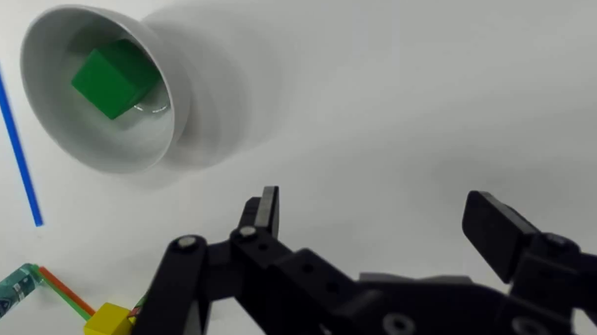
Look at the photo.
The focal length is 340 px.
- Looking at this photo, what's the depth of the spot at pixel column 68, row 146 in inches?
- 13.2 in
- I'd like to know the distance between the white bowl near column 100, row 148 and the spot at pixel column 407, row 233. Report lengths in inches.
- 14.0 in
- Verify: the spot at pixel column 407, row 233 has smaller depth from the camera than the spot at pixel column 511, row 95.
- No
